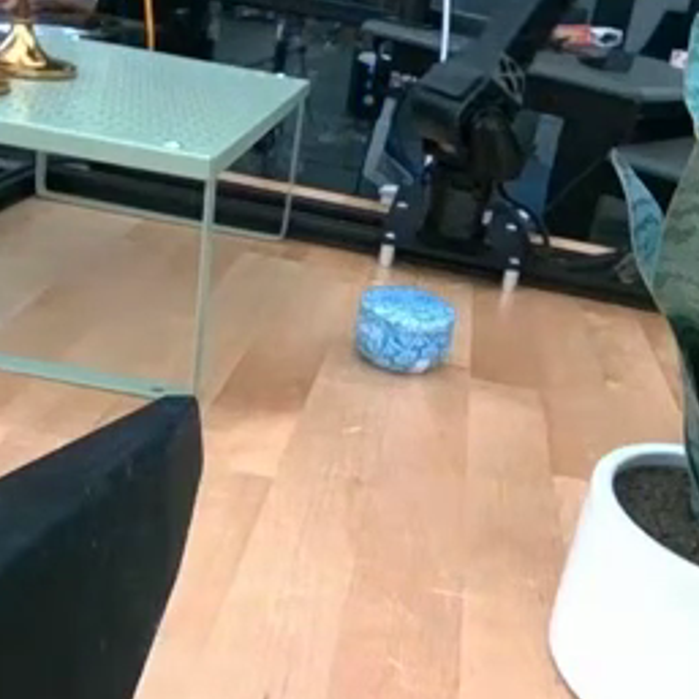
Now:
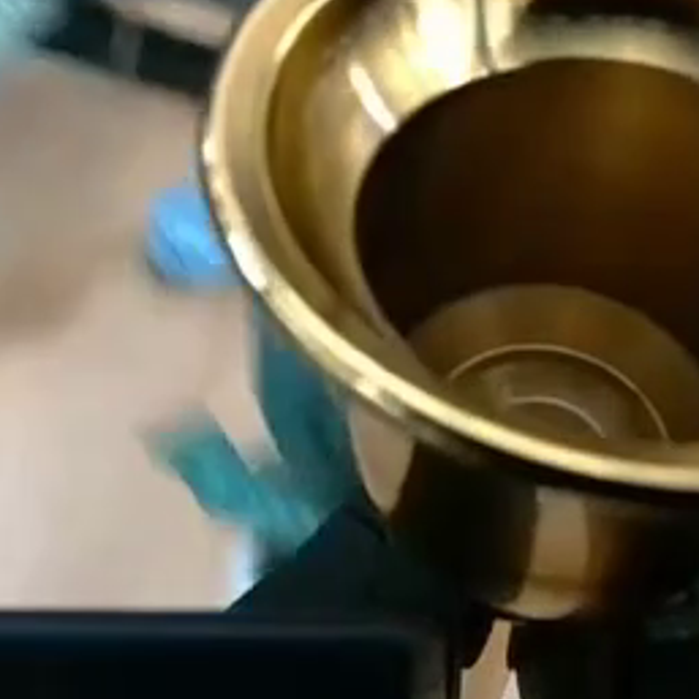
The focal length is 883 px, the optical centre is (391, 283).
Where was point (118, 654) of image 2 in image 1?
on the gripper
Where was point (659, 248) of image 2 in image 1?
moved
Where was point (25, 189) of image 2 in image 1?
[231, 309]
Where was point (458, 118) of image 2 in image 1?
moved
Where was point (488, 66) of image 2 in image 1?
moved
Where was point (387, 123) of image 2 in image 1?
moved
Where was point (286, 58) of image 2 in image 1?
moved
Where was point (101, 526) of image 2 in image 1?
[402, 544]
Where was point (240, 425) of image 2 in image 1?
[497, 469]
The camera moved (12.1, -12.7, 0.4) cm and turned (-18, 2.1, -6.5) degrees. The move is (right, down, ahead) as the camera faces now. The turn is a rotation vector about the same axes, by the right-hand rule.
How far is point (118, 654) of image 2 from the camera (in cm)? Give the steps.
Match in image 1: it moves with the camera, so can't triangulate
Estimated depth ≈ 3.5 cm
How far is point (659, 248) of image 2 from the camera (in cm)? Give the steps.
Match in image 1: it moved, so can't triangulate
Estimated depth ≈ 9.1 cm
